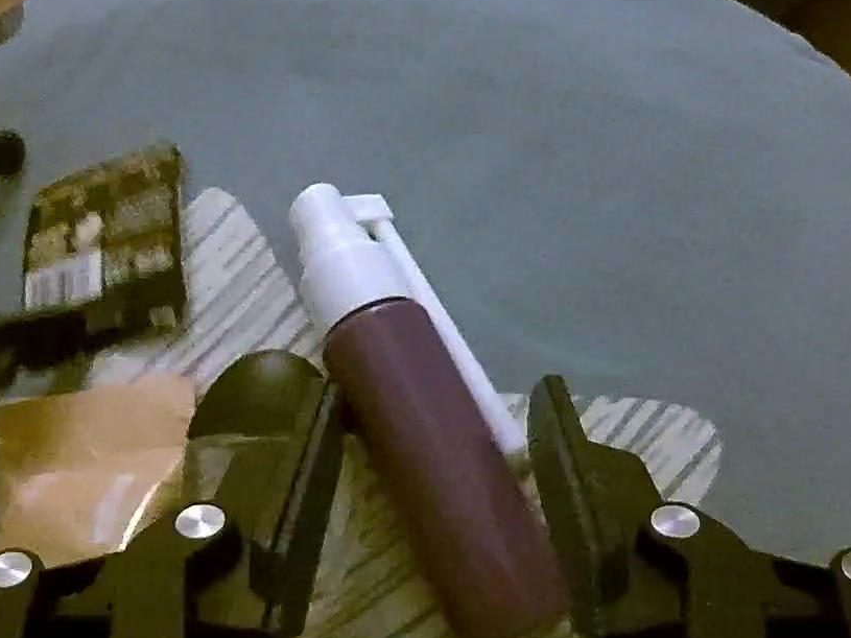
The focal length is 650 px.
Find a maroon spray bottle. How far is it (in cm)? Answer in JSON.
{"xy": [483, 551], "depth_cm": 10.4}
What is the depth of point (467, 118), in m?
0.173
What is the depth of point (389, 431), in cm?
11.7
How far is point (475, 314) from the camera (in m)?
0.146
